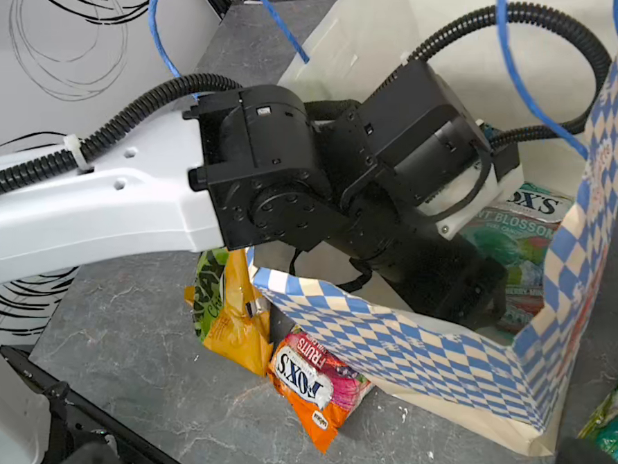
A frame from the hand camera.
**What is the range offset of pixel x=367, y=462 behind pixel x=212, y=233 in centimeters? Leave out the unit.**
20.4

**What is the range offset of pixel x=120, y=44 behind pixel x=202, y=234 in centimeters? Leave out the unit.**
59.1

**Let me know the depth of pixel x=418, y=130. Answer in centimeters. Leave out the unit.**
25.7

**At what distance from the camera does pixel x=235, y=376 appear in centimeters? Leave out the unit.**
57.4

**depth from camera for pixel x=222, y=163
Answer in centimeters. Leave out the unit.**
24.1

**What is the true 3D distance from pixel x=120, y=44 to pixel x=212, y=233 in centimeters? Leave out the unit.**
73.1

